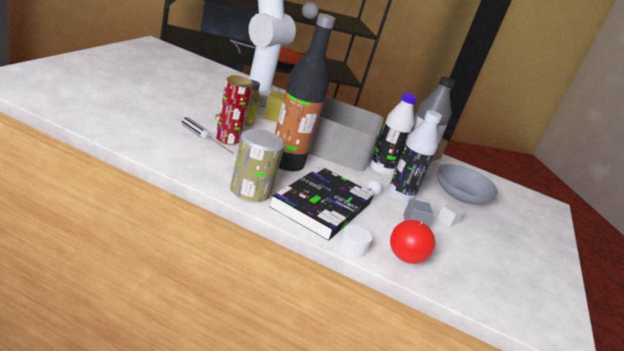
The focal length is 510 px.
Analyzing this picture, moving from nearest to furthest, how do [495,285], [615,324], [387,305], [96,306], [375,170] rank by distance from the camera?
1. [387,305]
2. [96,306]
3. [495,285]
4. [375,170]
5. [615,324]

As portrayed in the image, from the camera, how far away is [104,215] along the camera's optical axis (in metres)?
0.64

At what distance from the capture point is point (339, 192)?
95.0 cm

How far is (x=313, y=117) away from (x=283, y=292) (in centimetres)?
46.4

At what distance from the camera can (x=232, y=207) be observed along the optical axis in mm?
859

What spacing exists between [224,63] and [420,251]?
2275mm

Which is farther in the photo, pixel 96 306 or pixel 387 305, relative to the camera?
pixel 96 306

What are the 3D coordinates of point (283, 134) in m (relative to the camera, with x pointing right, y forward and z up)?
(-0.056, 0.987, 0.078)

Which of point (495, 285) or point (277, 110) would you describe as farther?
point (277, 110)

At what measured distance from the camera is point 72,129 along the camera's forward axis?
0.93 meters

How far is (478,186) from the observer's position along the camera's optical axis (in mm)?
1160

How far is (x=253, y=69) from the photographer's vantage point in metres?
1.25

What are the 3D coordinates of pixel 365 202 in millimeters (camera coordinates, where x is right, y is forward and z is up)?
(100, 953, -50)

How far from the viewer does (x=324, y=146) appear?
1093mm

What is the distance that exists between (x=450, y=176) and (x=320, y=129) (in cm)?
32.6

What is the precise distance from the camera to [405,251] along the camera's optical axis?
819 mm

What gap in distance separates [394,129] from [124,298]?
0.63 m

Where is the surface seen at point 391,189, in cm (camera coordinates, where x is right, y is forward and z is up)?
(16.1, 104.7, -2.9)

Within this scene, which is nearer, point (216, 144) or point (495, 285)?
point (495, 285)

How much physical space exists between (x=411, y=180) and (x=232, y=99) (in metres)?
0.38

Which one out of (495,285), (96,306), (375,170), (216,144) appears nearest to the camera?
(96,306)

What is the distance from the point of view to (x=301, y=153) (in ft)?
3.30

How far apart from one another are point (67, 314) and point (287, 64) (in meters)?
1.68
